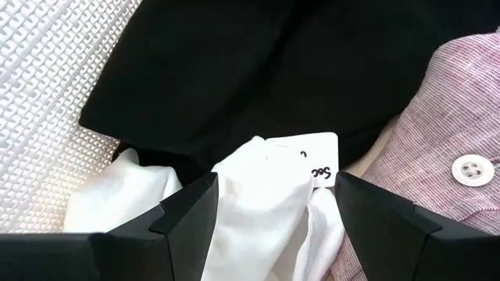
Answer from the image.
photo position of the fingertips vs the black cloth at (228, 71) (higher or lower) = Lower.
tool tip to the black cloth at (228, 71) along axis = 0.057m.
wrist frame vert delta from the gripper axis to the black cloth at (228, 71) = Up: 0.044m.
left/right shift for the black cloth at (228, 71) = Left: 0.024m.
